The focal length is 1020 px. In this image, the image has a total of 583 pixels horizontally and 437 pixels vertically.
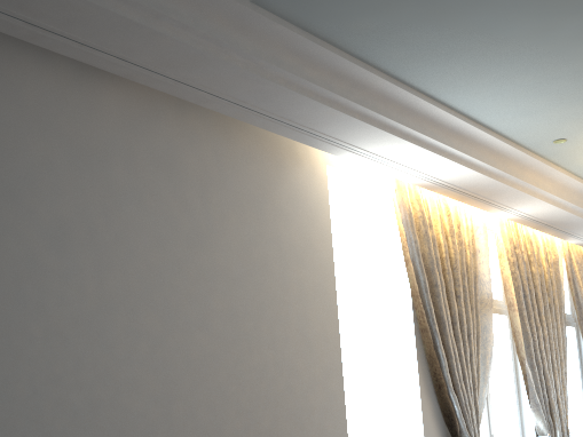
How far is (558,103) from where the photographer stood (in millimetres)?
8850

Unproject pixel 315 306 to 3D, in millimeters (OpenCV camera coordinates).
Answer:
(207, 756, 8770)

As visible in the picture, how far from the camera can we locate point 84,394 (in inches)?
256

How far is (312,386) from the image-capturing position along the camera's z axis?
8491mm

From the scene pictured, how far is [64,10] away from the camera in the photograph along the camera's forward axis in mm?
6060

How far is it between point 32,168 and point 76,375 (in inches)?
51.8

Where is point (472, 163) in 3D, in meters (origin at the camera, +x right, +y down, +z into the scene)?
(1.75, -0.54, 9.77)

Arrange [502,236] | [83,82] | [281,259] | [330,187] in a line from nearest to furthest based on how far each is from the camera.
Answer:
[83,82]
[281,259]
[330,187]
[502,236]

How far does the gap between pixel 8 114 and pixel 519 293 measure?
24.1ft

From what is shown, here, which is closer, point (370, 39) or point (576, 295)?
point (370, 39)

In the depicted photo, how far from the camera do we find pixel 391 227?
34.3 feet

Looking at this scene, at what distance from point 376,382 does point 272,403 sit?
8.18 feet

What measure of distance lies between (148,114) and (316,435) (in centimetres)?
296

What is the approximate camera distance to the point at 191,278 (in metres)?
7.55

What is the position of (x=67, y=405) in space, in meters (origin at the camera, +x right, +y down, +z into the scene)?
(-1.38, 1.16, 6.37)

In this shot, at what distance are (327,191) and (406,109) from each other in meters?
1.18

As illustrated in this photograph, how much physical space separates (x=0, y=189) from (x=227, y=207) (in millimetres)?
2125

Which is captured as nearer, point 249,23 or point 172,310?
point 249,23

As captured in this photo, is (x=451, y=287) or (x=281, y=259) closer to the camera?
(x=281, y=259)

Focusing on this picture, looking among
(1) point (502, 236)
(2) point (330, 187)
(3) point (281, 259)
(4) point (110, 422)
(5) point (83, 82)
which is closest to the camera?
(4) point (110, 422)

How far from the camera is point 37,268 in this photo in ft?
21.0

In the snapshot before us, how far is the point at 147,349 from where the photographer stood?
23.0 feet

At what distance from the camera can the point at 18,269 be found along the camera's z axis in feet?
20.7
